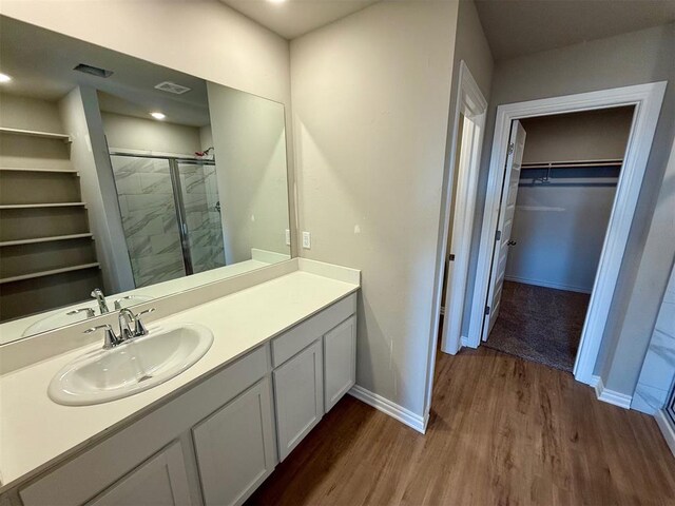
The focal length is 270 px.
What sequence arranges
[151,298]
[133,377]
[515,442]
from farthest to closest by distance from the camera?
[515,442], [151,298], [133,377]

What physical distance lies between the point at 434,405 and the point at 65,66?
2.62 meters

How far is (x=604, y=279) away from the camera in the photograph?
1.92 m

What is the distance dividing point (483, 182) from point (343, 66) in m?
1.45

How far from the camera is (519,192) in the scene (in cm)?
412

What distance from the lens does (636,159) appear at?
172 cm

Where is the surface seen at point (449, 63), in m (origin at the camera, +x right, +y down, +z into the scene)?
(0.52, -0.88, 1.26)

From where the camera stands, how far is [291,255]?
2.05 m

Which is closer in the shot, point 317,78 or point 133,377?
point 133,377

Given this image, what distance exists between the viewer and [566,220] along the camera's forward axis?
385 cm

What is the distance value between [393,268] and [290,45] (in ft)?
5.21

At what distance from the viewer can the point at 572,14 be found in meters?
1.50

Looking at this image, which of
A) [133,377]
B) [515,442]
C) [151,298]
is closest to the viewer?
[133,377]

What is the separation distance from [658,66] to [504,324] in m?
2.32

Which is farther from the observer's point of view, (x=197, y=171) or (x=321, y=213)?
(x=321, y=213)

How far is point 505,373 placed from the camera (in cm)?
221

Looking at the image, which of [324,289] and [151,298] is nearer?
[151,298]

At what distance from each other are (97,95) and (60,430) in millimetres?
1244

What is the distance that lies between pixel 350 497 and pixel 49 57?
7.41ft

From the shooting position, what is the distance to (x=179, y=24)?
1270 millimetres

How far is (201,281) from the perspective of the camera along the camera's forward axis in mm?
1538

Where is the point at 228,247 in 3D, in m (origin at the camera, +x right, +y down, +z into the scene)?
(-0.69, -0.04, 1.72)

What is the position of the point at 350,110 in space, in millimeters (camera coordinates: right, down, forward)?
(77, -837, 1597)
